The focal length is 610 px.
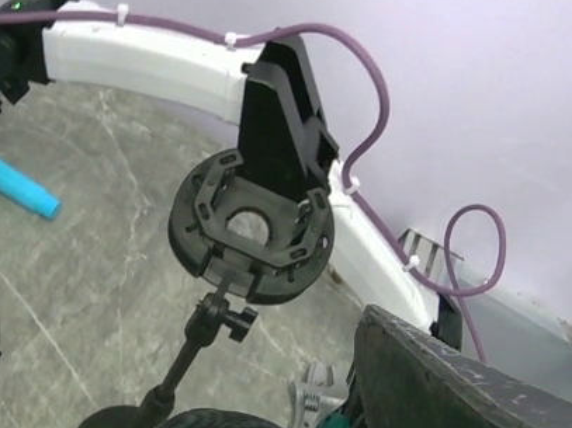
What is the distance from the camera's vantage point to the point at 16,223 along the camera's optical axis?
0.67m

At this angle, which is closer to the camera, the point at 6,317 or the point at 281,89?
the point at 281,89

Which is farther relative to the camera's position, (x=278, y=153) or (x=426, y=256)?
(x=426, y=256)

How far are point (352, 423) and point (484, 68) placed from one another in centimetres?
44.7

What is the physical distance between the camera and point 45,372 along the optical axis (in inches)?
22.52

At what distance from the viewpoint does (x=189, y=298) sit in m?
0.70

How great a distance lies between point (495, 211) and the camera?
0.88m

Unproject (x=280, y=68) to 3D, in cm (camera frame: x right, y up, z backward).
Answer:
(-0.6, 11.2, -47.7)

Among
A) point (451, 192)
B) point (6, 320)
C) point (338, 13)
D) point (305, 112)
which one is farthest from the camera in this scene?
point (451, 192)

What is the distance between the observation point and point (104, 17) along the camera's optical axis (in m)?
0.49

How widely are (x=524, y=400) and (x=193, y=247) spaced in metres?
0.29

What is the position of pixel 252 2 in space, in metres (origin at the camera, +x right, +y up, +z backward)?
(-0.047, 0.280, -0.816)

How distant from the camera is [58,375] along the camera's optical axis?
57.6cm

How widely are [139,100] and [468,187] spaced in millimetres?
489

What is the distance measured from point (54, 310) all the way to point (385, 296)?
34.3 cm

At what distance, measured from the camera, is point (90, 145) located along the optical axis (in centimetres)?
80.5

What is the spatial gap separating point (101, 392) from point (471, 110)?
56.4cm

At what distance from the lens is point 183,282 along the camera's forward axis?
715mm

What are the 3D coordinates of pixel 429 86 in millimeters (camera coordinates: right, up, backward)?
(177, 161, -808)

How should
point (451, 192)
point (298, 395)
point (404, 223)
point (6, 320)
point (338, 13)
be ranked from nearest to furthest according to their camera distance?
point (6, 320) < point (298, 395) < point (338, 13) < point (451, 192) < point (404, 223)

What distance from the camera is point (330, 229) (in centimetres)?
40.6

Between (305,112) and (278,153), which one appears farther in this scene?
(305,112)

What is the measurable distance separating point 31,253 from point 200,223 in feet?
1.21
